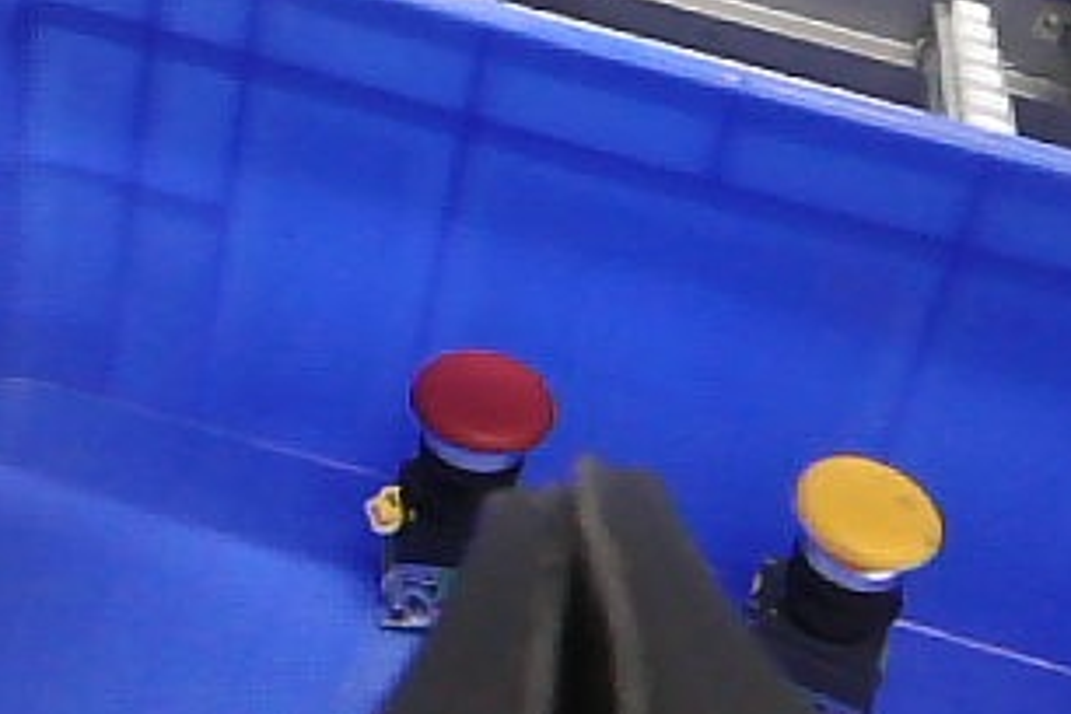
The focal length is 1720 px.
<question>How much is the width of the dark red domed button? In metres, please.</question>
<answer>0.037</answer>
<question>distance from camera to the dark red domed button? In metres, please.</question>
<answer>0.454</answer>
